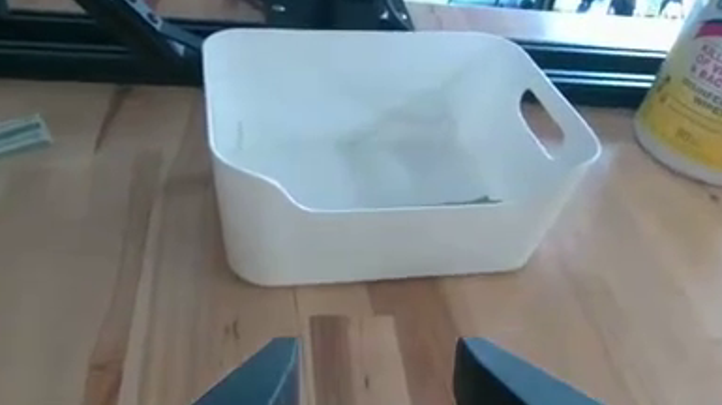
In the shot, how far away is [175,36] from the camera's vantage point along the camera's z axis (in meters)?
0.447

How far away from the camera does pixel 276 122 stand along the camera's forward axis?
1.344 ft

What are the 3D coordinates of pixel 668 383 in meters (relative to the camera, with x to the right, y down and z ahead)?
(0.155, 0.092, 0.308)

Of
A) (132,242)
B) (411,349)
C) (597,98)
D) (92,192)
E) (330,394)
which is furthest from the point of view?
(597,98)

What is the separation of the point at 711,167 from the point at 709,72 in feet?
0.220

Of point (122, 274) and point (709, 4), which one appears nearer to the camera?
point (122, 274)

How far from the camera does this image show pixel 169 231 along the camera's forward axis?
34.2 cm

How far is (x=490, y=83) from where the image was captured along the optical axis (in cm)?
41.4

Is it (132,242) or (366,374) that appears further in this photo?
(132,242)

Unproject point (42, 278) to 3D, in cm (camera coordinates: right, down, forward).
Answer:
(-16.4, 3.9, 30.2)

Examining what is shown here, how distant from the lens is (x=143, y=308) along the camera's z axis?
297mm

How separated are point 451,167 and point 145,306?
219mm

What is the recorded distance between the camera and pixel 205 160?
398 millimetres

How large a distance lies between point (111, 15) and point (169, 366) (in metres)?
0.266

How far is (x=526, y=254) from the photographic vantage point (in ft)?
1.138

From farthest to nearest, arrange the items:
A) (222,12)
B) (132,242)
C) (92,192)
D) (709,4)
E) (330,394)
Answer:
(222,12), (709,4), (92,192), (132,242), (330,394)

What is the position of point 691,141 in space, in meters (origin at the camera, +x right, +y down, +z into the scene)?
(0.231, -0.042, 0.443)

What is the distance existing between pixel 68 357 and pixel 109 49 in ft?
0.872

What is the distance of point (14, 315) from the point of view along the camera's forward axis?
282 mm

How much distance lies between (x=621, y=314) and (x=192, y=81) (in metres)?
0.335

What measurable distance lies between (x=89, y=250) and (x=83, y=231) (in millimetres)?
16

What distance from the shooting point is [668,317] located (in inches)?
13.57

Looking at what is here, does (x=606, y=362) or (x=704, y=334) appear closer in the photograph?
(x=606, y=362)
